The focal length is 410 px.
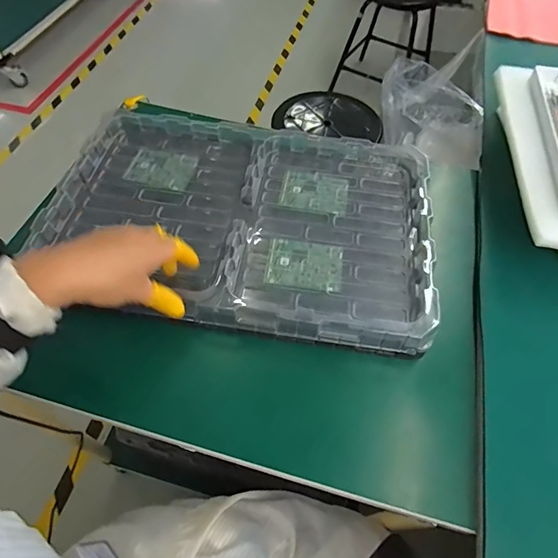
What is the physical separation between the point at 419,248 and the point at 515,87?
1.101 ft

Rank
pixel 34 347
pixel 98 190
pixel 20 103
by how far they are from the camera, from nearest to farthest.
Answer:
1. pixel 34 347
2. pixel 98 190
3. pixel 20 103

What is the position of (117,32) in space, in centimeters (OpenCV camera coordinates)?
(-82.0, -125.1, 208.7)

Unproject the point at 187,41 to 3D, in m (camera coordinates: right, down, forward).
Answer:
(-0.484, -1.266, 2.194)

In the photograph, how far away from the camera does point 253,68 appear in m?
2.214

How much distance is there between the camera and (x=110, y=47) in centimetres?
201.6

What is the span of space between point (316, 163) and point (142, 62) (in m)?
1.885

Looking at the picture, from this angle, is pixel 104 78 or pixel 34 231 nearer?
pixel 34 231

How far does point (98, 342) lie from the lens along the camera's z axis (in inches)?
17.16

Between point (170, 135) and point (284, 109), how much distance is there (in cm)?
67.2

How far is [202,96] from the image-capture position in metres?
2.167

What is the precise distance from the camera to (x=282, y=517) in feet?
1.745

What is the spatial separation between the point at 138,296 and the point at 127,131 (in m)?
0.331

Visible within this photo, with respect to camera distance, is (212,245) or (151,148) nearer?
(212,245)

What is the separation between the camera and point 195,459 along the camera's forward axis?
31.44 inches

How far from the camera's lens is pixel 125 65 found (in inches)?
80.02

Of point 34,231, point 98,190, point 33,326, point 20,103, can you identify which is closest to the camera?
point 33,326

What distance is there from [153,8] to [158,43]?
0.311 m

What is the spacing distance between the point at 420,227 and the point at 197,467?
61.3 centimetres

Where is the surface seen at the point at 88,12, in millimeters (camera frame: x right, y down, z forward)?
(-988, -1386, 2140)

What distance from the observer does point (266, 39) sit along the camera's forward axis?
7.176 ft

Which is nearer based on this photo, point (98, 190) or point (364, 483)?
point (364, 483)

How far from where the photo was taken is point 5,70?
1.753 meters
